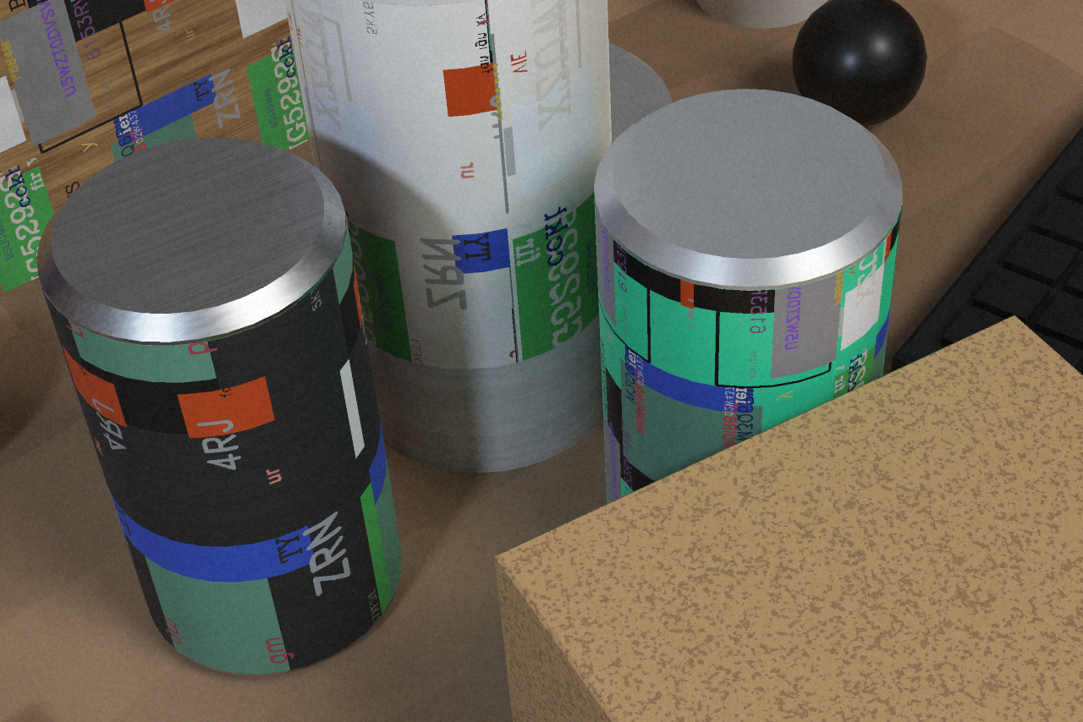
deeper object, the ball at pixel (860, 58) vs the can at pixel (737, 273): the ball
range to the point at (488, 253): 44 centimetres
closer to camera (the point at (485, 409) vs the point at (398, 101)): the point at (398, 101)
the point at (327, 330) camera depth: 38 centimetres
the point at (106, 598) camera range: 47 centimetres
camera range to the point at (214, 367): 37 centimetres
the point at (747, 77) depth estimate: 61 centimetres
